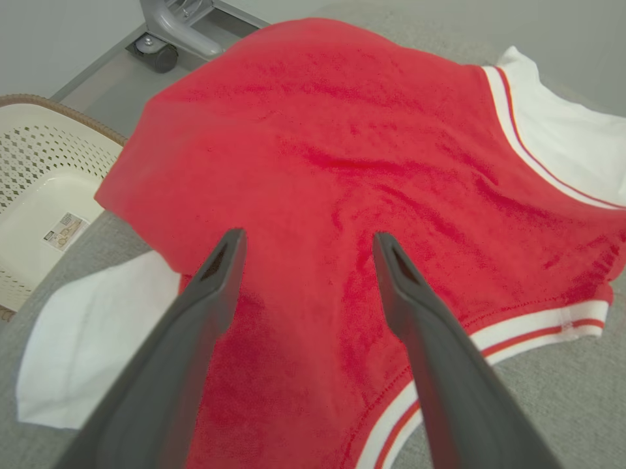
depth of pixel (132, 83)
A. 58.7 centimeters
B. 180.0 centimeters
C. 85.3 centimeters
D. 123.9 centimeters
A
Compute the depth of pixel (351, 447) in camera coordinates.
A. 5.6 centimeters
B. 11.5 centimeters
B
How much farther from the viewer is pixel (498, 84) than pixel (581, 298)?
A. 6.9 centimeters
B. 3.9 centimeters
B
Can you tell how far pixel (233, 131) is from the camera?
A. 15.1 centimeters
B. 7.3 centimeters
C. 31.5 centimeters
A
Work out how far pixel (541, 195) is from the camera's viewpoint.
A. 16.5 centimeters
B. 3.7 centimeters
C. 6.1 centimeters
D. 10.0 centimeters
A
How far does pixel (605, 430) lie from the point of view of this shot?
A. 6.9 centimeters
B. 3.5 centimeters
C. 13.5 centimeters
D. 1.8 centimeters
C
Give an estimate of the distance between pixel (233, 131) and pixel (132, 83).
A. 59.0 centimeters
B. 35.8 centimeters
A
